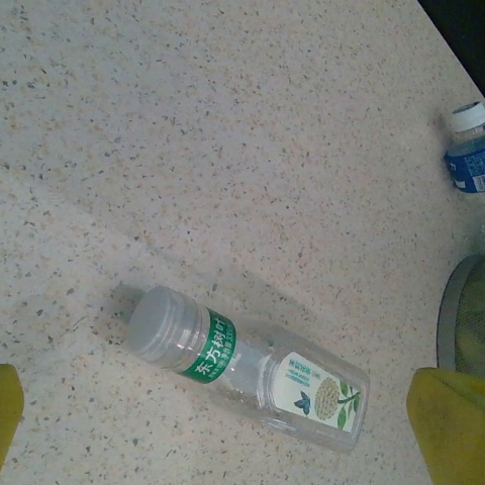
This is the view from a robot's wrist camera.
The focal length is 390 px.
[request] Fingertips to the blue label, what's the distance?
(A) 25.3 centimetres (B) 44.5 centimetres
[reply] (B)
[request] Relative to the gripper, how far over to the left or right is the bottle @ 274,378?
(A) 3.3 centimetres to the right (B) 3.3 centimetres to the left
[reply] (A)
[request] I'd like the distance from the camera to the bottle @ 274,378.
(A) 14.3 centimetres (B) 21.5 centimetres
[reply] (B)
